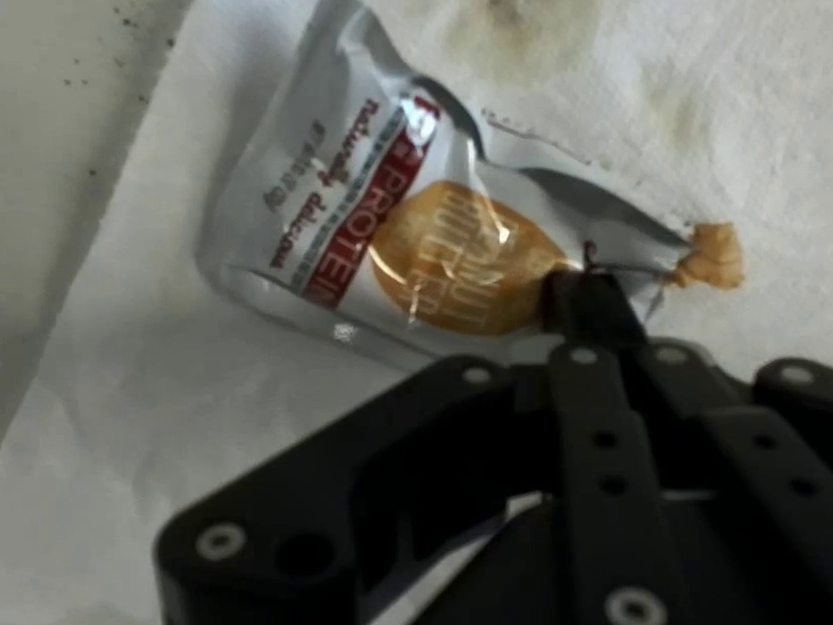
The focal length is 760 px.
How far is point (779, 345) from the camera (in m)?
0.17
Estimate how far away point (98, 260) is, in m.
0.17
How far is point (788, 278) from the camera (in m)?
0.17
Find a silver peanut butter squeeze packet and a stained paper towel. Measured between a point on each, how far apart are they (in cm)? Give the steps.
Silver peanut butter squeeze packet: pixel (397, 220), depth ~ 14.9 cm
Stained paper towel: pixel (824, 79), depth ~ 15.9 cm
Difference in the image plane ~ 9.4 cm
Depth difference = 15.9 - 14.9 = 1.0 cm
Straight-line distance = sqrt(difference in the image plane**2 + depth difference**2) = sqrt(9.4**2 + 1.0**2) = 9.5 cm
